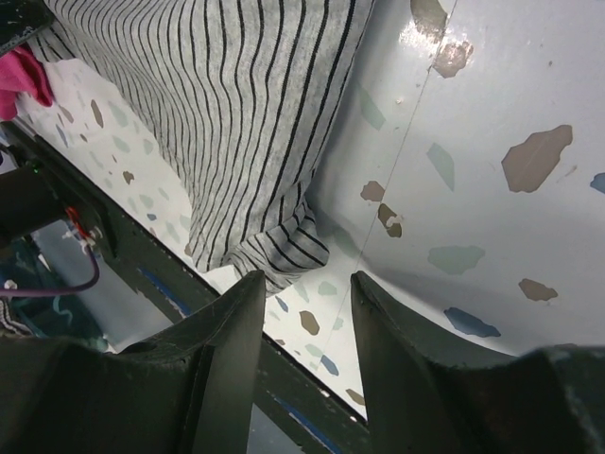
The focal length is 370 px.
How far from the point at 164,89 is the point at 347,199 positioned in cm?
9.8

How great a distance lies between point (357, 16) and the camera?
3.89 inches

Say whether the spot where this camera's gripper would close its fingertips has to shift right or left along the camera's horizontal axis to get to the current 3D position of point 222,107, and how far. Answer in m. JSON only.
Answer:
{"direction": "left", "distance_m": 0.032}

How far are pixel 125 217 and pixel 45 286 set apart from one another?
563 millimetres

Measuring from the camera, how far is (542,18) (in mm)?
80

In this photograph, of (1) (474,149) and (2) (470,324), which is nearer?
(1) (474,149)

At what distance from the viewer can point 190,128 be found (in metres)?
0.168

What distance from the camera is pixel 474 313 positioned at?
0.434 ft

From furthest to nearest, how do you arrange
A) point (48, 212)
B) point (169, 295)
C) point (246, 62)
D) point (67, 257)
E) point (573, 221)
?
point (67, 257) → point (48, 212) → point (169, 295) → point (246, 62) → point (573, 221)

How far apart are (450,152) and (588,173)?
0.034 meters

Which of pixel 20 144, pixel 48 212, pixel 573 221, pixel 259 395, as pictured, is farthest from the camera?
pixel 20 144

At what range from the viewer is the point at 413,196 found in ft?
0.407

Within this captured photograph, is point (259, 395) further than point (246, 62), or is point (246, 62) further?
point (259, 395)

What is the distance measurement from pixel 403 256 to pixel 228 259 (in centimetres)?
8.4

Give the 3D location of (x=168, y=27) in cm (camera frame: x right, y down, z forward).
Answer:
(-5.4, -7.8, 14.0)

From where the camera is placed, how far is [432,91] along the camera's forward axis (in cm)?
10.3

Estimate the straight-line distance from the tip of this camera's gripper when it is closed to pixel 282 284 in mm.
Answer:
27

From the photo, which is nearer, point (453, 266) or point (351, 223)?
point (453, 266)

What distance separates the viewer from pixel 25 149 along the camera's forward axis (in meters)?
0.392

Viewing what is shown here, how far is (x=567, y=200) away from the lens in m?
0.095

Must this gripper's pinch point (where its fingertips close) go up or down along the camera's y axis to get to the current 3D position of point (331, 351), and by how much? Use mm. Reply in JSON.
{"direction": "down", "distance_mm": 50}

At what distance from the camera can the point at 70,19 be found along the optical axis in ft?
0.584

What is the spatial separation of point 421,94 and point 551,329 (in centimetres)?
8.4

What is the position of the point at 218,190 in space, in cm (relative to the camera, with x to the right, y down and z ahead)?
(-4.1, -1.9, 16.9)

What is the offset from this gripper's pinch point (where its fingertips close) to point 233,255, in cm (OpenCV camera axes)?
(-3.4, -0.7, 2.6)

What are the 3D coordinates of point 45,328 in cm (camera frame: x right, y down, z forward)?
(-49.7, 18.0, 69.1)

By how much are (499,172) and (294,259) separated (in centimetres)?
8.6
